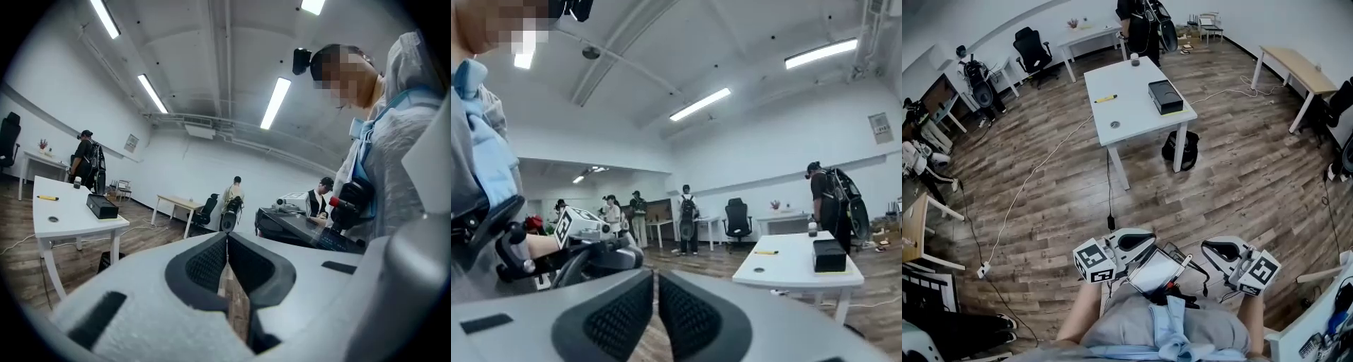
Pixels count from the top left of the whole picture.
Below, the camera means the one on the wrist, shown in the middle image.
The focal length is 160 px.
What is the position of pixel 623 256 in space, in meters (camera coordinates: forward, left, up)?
(0.209, 0.076, -0.110)

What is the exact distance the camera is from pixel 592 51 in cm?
130.5

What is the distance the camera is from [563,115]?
2.385 m

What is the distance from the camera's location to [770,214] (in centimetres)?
269.6

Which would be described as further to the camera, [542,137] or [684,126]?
[684,126]

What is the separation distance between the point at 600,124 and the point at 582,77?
1.013m

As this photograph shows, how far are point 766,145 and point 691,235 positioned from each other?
8.413 ft

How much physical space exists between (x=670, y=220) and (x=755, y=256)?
3834mm

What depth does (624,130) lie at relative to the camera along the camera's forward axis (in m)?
3.489

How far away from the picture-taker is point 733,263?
2.576m

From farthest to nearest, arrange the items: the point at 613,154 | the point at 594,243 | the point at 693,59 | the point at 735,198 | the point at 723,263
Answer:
the point at 735,198, the point at 613,154, the point at 723,263, the point at 693,59, the point at 594,243

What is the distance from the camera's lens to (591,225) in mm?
280

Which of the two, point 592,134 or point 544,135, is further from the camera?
point 592,134

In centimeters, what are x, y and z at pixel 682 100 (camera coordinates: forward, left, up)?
(330.4, -15.4, 174.7)

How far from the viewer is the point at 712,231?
13.326ft

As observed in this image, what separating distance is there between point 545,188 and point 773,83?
23.008 feet

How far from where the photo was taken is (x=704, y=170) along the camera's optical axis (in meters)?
4.183

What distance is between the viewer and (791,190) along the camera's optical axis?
3.035m

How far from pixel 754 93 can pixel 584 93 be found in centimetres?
349.2

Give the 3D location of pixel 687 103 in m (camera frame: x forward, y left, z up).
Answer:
(3.152, -0.253, 1.592)

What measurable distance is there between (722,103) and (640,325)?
160.47 inches

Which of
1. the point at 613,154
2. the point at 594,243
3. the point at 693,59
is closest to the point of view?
the point at 594,243

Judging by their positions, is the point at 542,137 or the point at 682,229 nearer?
the point at 542,137
